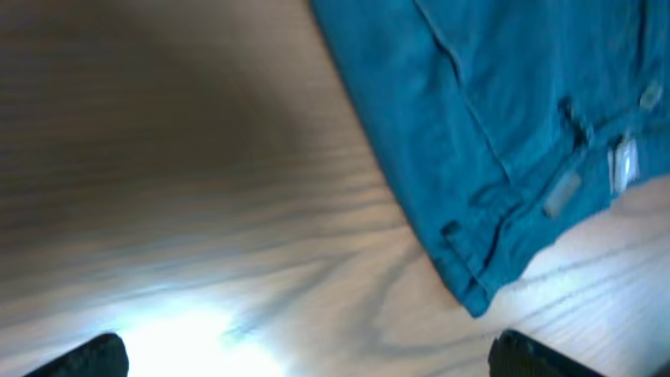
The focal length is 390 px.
| the metal button at [653, 93] lateral offset from jaws | 27.7 centimetres to the right |
| remaining gripper advance to the cloth at [504, 90] | 16.6 centimetres |
| lateral correction for the cloth at [504, 90] | right |
| the metal button at [653, 93] depth along approach from the jaw tips | 25.0 centimetres |
| the cloth at [504, 90] above/below tool axis (wrist cam) | 3.9 centimetres up |
